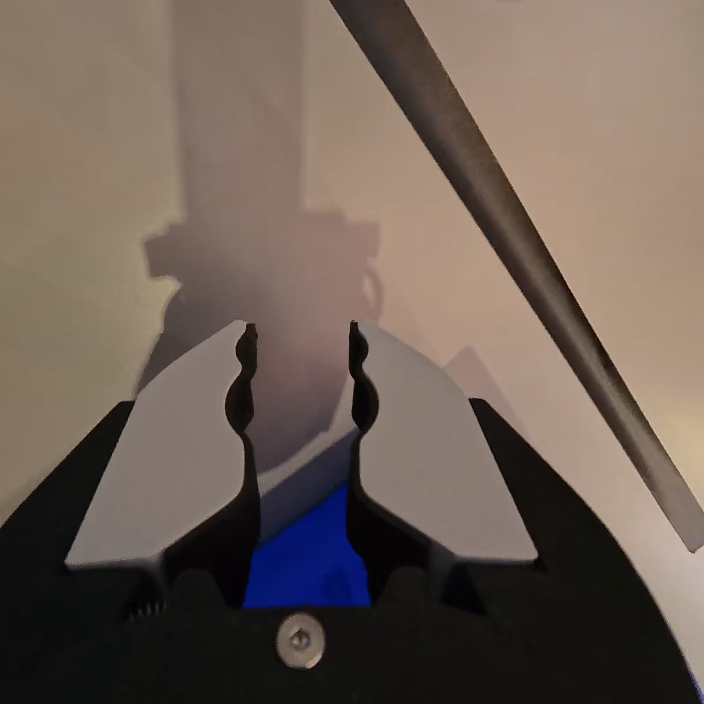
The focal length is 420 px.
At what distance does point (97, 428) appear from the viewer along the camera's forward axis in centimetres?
8.1

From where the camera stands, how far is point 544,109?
0.657 ft

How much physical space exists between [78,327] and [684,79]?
0.304 metres

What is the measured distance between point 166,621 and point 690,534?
42.7cm

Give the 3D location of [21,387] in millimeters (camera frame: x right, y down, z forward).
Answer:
(-148, 16, 169)

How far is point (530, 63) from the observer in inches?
7.53

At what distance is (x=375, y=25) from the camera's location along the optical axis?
167 mm

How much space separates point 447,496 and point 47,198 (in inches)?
6.95

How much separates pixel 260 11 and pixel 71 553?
7.24 inches

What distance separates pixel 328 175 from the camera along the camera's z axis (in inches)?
7.10

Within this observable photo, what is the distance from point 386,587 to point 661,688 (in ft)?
0.108

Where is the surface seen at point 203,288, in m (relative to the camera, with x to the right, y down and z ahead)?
(-0.069, -0.028, 0.179)

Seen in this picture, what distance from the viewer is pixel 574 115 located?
20.6 centimetres

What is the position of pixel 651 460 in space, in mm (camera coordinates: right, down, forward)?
(199, 74, 311)

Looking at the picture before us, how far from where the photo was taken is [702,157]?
0.236 meters

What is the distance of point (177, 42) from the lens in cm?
14.7

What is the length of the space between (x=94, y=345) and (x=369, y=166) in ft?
0.476

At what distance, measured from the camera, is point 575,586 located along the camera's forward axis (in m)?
0.064
